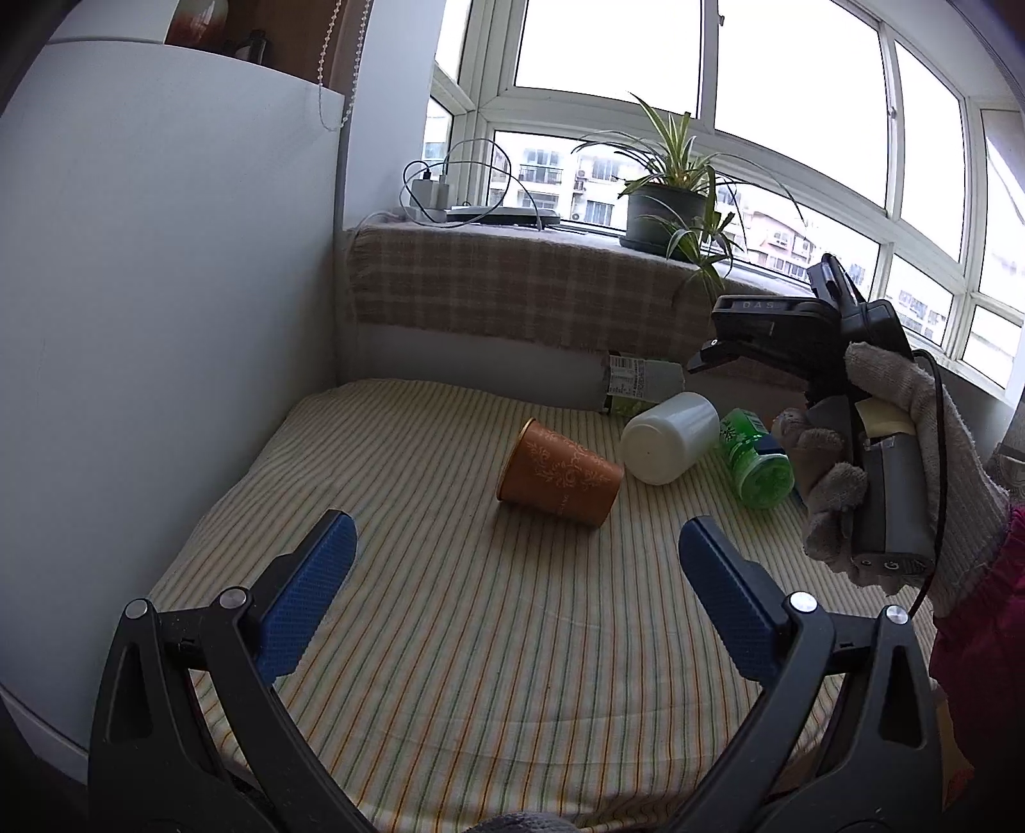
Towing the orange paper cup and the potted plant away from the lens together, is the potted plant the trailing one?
no
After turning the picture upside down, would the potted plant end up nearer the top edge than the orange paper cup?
no
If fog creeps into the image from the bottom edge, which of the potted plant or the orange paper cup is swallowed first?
the orange paper cup
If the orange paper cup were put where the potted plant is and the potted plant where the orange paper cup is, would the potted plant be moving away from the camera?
no
